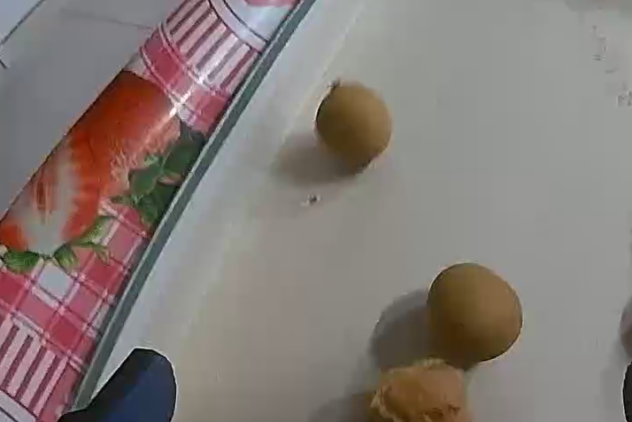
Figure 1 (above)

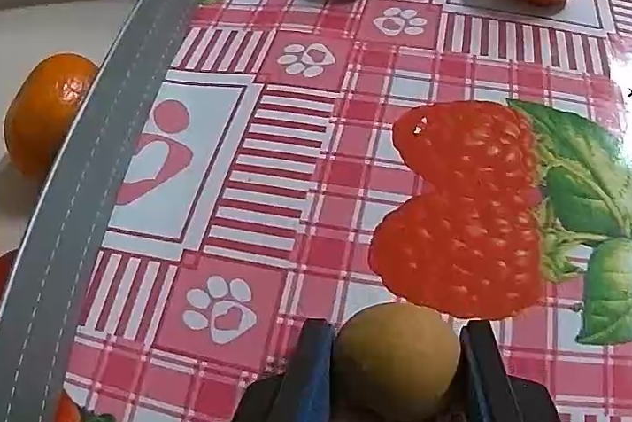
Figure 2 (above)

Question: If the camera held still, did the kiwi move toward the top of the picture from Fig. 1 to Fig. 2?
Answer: no

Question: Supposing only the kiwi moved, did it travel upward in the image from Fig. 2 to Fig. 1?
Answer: yes

